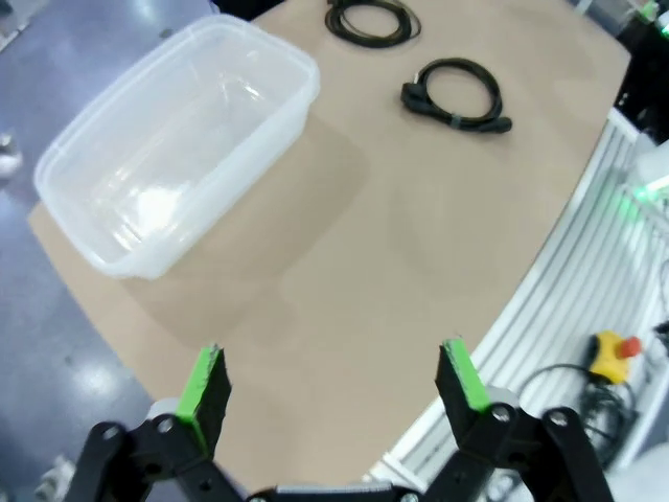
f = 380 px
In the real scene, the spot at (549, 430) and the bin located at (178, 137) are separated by 528 mm, point to point.
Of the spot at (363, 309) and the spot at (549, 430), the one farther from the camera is the spot at (363, 309).
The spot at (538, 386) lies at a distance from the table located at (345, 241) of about 434 mm.
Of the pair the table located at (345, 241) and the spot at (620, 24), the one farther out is the spot at (620, 24).
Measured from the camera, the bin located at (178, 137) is 481 mm away.
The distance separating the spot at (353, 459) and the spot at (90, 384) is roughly 1289 mm.
